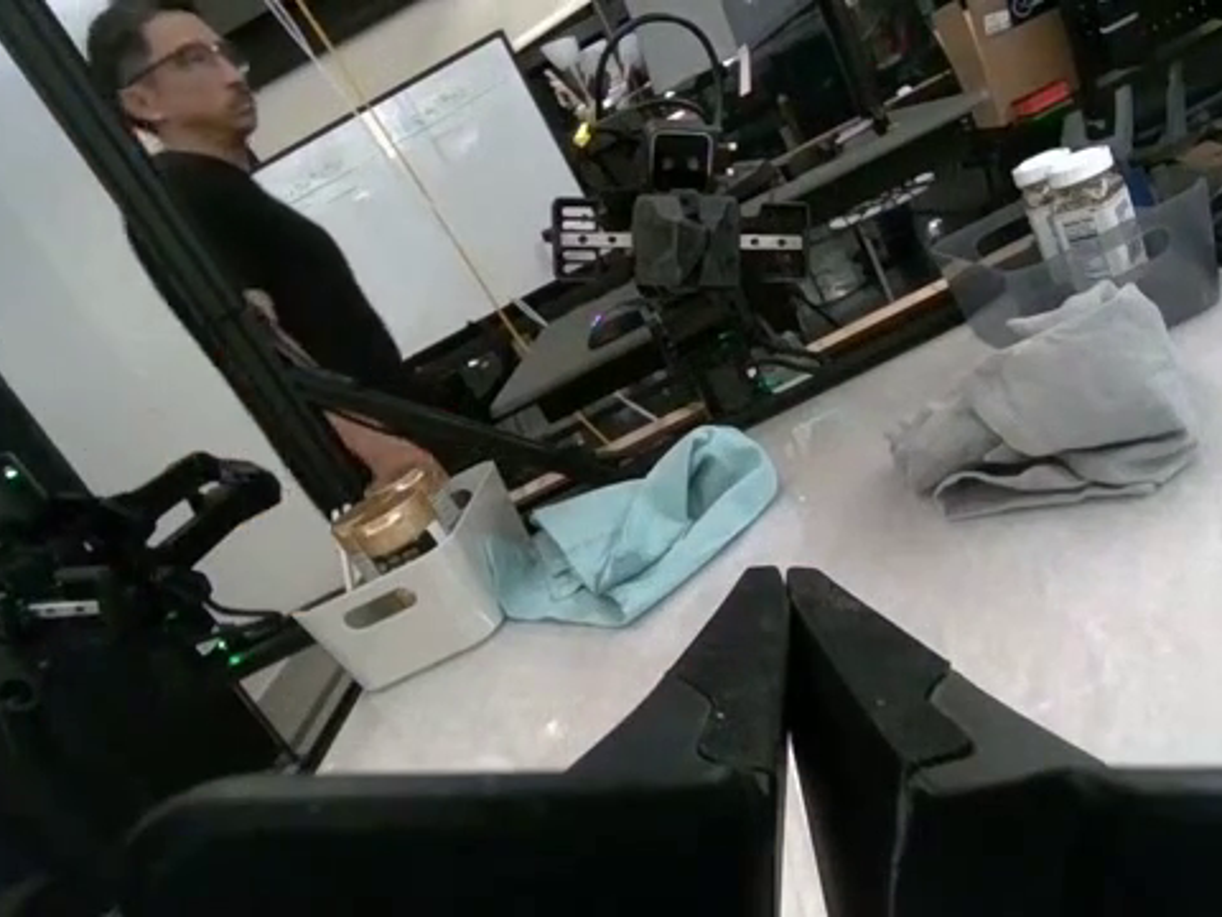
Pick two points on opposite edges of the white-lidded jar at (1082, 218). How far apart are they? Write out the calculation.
Physical size ≈ 6.1 cm
Opposite edges: (1054, 228), (1132, 203)
Apparent size = √((1132 − 1054)² + (228 − 203)²) = 82 px
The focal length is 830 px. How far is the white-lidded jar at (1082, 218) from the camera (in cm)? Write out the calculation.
Depth = focal length × physical size / apparent size = 830 × 6.1 / 82 = 61.7 cm
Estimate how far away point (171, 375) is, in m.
2.720
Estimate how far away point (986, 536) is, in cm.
43.6
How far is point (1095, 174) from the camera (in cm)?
58.4
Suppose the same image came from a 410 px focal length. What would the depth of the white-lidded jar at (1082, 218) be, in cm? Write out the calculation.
Depth = focal length × physical size / apparent size = 410 × 6.1 / 82 = 30.5 cm
